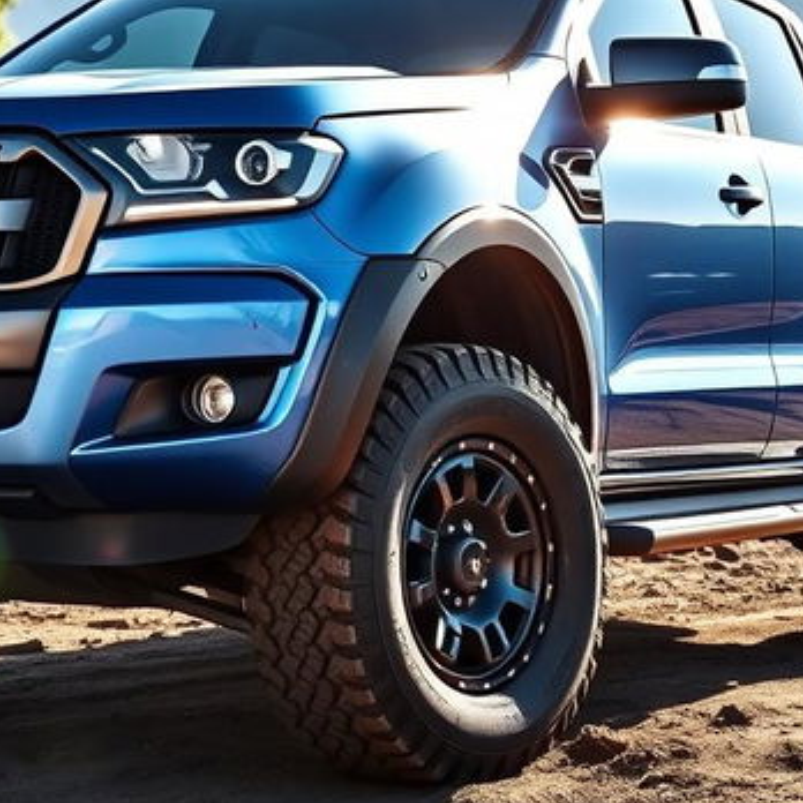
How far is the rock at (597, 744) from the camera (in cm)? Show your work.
Edges: (565, 746), (629, 746)
Actual span ~ 14.0 cm
Span in the image = 629 - 565 = 64 px
Focal length ~ 2250 px
Depth = focal length * actual span / span in the image = 2250 * 14.0 / 64 = 492.2 cm
